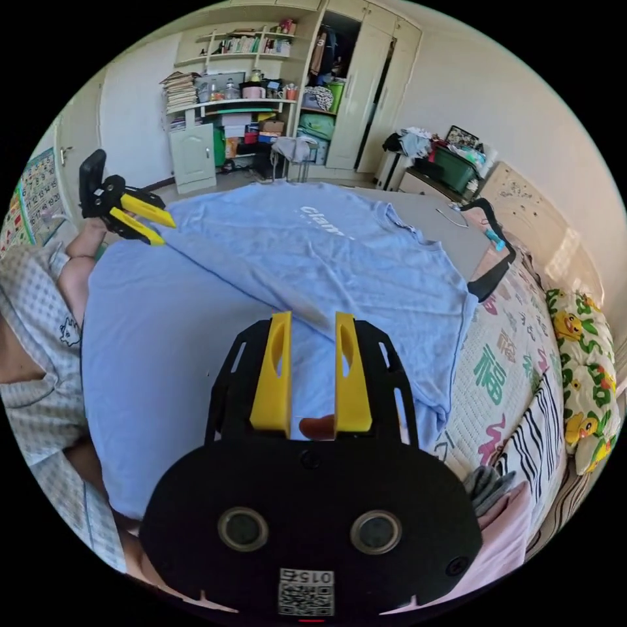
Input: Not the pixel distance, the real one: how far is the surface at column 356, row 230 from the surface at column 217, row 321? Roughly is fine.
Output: about 326 millimeters
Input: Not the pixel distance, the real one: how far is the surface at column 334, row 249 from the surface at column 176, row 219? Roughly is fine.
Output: about 317 millimeters
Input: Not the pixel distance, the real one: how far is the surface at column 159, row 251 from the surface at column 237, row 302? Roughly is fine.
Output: about 200 millimeters
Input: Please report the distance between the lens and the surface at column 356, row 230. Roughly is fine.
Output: about 367 millimeters
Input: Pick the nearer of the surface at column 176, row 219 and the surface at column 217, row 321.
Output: the surface at column 217, row 321
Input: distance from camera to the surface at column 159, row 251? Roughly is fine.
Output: about 247 millimeters
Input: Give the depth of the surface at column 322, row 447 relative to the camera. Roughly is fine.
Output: about 48 millimeters
